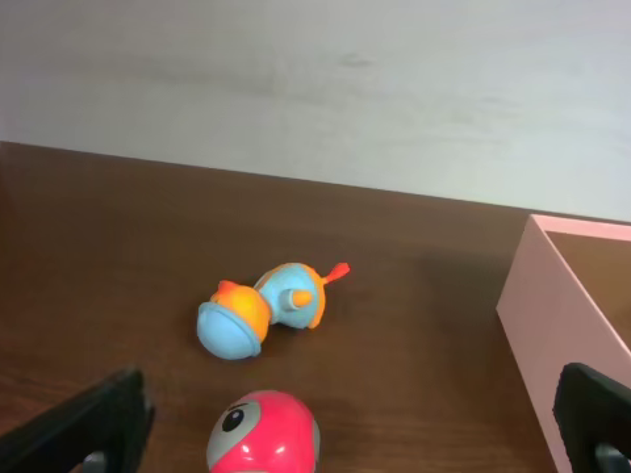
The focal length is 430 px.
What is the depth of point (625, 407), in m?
0.073
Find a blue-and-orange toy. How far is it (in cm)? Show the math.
Pixel: (284, 301)
Endpoints: (197, 329), (324, 294)
Size in pixels = √((324 - 197)² + (329 - 294)²) = 132 px
True size ≈ 9.8 cm
Depth = focal length × true size / size in pixels = 430 × 9.8 / 132 = 31.9 cm
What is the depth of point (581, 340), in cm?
27.9
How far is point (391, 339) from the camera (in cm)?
36.0
